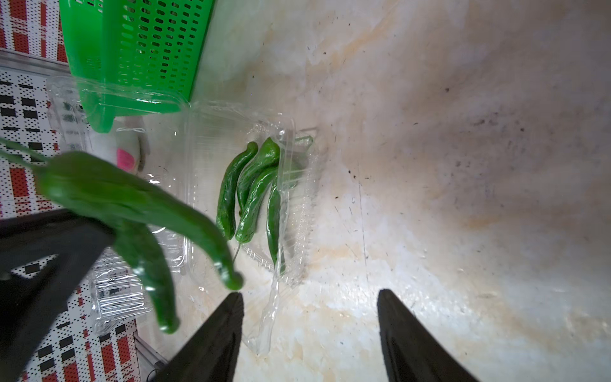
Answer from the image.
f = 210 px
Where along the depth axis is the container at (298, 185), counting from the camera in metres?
It's 0.198 metres away.
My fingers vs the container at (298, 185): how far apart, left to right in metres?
Close to 0.009 metres to the left.
